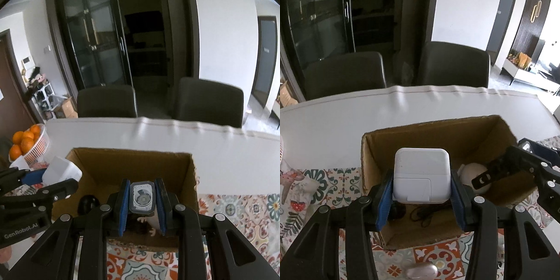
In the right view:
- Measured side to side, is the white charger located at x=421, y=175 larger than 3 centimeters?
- yes
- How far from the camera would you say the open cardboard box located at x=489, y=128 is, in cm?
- approx. 25.2 centimeters
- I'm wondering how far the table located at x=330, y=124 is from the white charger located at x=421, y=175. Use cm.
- approx. 40.2 centimeters
